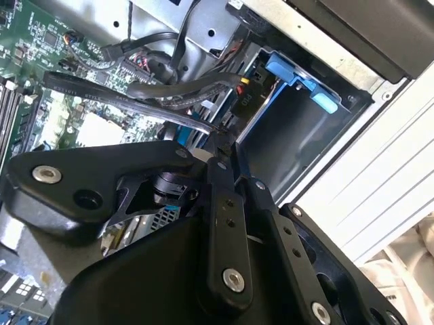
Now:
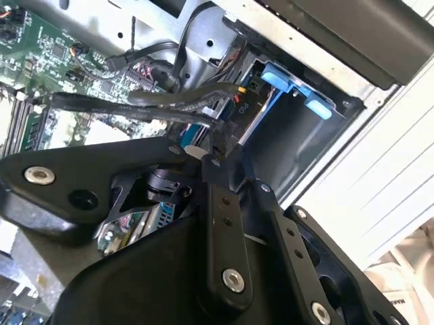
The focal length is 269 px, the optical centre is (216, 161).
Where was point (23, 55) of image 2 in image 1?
[13, 42]
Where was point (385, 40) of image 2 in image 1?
[397, 30]
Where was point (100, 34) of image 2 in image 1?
[95, 22]
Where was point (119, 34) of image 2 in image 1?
[115, 22]
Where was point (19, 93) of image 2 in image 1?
[8, 82]
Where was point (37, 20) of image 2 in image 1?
[28, 5]
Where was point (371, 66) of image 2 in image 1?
[381, 58]
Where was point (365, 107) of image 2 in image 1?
[373, 102]
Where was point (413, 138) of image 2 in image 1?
[411, 136]
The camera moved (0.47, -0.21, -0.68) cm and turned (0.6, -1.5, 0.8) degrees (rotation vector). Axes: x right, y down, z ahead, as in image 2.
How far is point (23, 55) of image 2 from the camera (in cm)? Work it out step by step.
In image 1: (13, 42)
Lens distortion: small
With the camera's turn undone = (13, 42) rotated by (-0.6, 1.5, -0.8) degrees = (23, 50)
Shift in y = 50 − 55 = -5 px, too small to triangulate
Depth by eye ≈ 28.6 cm
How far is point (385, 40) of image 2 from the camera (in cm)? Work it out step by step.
In image 1: (397, 30)
Lens distortion: small
With the camera's turn undone = (397, 30) rotated by (-0.6, 1.5, -0.8) degrees = (405, 29)
Shift in x = 405 − 385 = 20 px
Pixels from centre = 405 − 216 = 189 px
Depth = (focal length × move right − pixels from centre × move ahead) / shift = (269 × 0.47 − 189 × (-0.68)) / 20 = (126.43 − (-128.52)) / 20 = 254.95 / 20 = 12.7 cm
